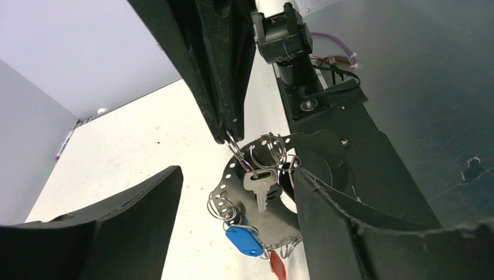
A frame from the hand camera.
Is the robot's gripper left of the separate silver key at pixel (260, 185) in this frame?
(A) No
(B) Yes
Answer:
(B) Yes
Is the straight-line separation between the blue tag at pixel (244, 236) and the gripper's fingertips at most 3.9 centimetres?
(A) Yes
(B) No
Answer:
(B) No
